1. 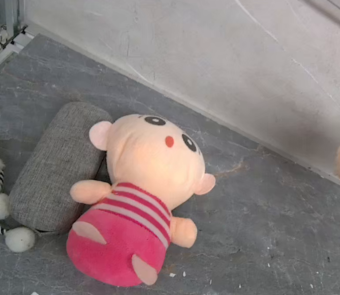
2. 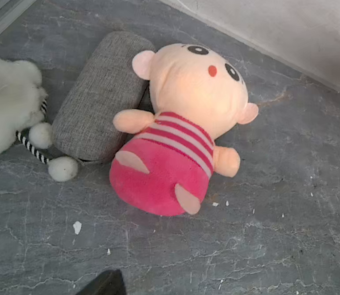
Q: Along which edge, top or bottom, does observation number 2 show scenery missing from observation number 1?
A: bottom
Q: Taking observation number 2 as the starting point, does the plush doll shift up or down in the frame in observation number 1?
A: down
